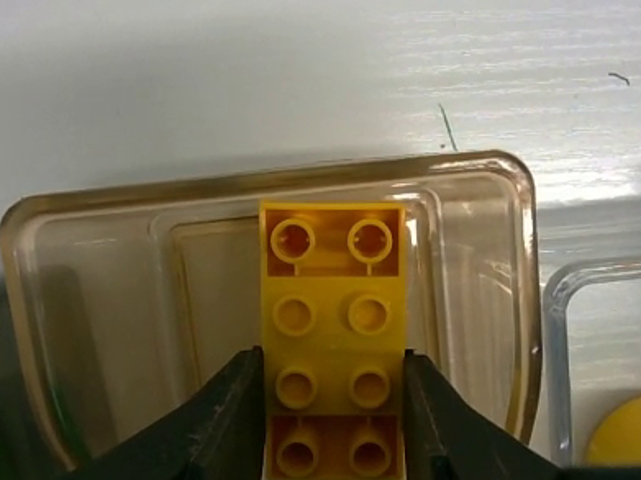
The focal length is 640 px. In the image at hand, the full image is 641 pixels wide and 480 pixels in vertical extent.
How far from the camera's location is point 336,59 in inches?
6.24

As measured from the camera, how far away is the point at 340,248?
13.9 cm

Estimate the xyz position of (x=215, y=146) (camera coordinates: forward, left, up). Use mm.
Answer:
(161, 25, 23)

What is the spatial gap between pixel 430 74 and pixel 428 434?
0.096 metres

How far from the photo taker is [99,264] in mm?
162

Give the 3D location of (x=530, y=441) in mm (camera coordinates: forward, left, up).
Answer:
(164, -56, -54)

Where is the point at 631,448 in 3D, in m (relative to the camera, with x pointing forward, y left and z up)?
(0.143, -0.074, -0.049)

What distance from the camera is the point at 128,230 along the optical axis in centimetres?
16.2

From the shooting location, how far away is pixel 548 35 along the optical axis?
0.157 m

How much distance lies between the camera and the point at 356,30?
6.22 inches

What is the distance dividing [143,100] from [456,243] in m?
0.084

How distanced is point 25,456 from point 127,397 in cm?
3.2

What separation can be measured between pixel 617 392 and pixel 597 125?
0.070 meters

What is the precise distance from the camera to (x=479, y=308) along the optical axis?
16.1cm

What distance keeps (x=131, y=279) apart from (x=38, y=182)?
1.27 inches

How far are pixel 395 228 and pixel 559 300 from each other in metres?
0.054

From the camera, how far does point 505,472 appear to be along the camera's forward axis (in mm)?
75

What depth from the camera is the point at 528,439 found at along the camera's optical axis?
0.536ft
